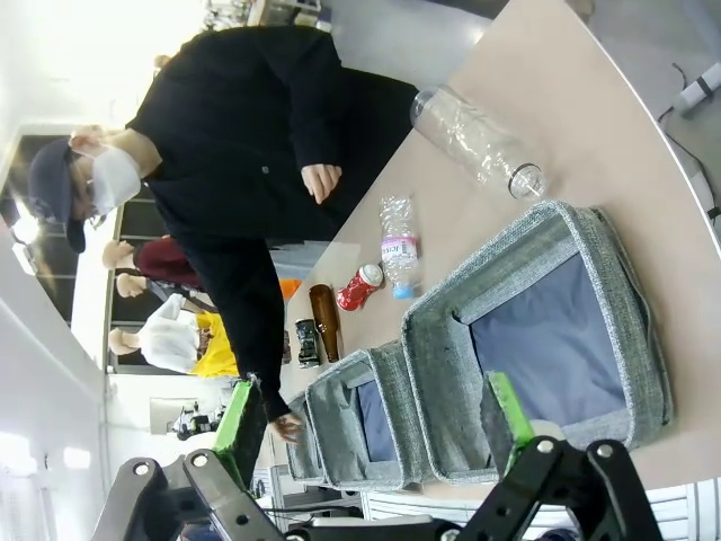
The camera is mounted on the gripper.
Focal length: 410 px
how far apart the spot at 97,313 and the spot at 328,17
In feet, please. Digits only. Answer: 16.3
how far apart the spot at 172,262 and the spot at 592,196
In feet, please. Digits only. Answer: 6.9
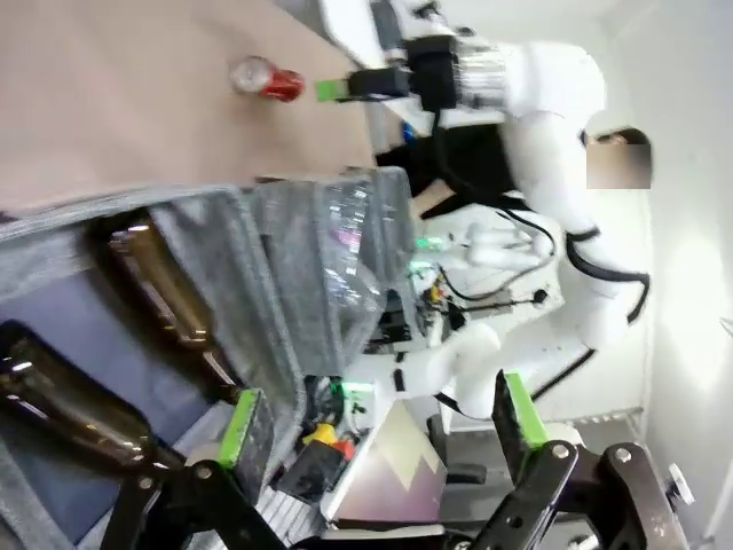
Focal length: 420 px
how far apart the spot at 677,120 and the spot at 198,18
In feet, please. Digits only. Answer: 9.3
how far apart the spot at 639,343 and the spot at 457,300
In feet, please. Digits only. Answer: 6.7
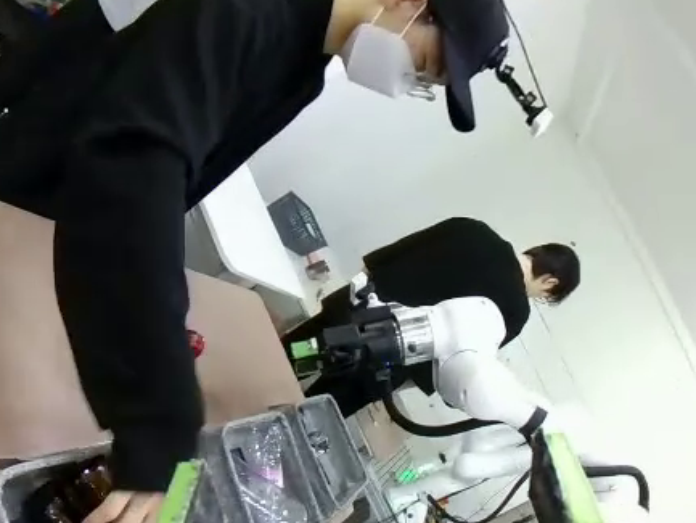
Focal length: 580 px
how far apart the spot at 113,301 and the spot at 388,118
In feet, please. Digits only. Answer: 9.4
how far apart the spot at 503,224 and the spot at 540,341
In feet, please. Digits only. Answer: 2.5
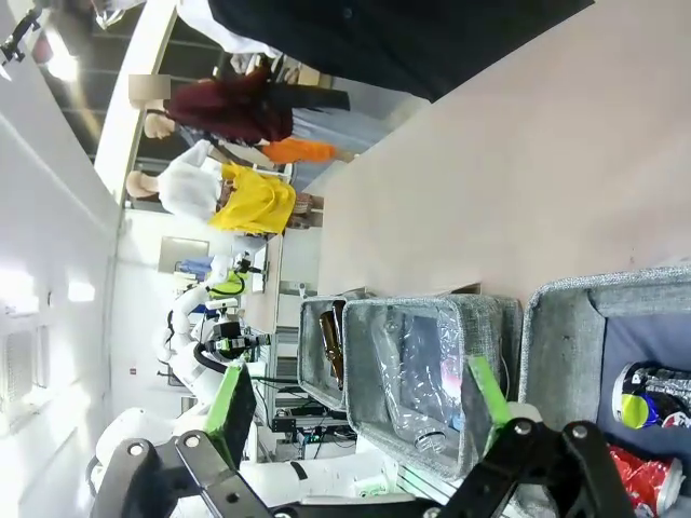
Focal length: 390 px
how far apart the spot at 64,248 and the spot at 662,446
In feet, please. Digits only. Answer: 13.0
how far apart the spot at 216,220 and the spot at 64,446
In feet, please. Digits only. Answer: 8.4
